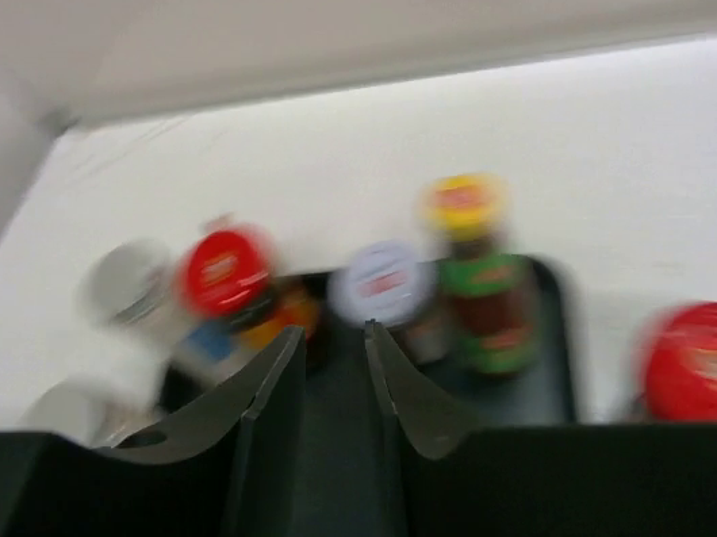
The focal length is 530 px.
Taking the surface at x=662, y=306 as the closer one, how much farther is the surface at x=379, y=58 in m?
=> 0.227 m
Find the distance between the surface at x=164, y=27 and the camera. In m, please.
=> 0.624 m
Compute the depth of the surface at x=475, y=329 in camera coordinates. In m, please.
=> 0.327 m
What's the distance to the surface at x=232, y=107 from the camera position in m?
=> 0.666 m
